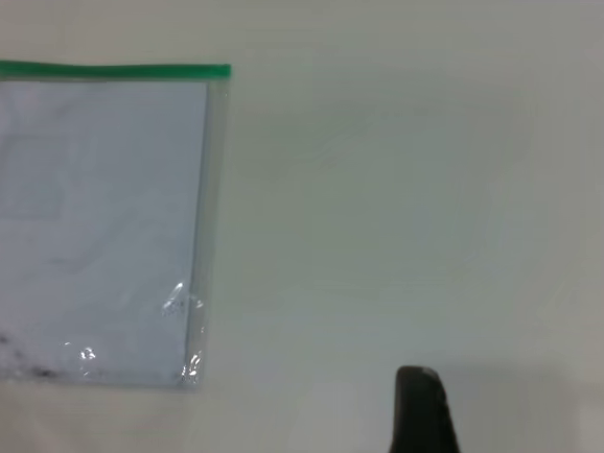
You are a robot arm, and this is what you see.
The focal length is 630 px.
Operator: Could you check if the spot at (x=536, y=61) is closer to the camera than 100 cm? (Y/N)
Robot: Y
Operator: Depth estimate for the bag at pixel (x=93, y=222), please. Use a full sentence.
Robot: Seen from the camera, the bag at pixel (x=93, y=222) lies at a depth of 45.7 cm.
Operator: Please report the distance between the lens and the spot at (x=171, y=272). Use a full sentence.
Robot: The estimated depth of the spot at (x=171, y=272) from the camera is 44.2 cm.
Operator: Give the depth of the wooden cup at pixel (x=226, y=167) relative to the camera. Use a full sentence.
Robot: I can't see the wooden cup here.
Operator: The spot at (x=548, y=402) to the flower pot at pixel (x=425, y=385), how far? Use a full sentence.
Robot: No flower pot in view, so I can't say.
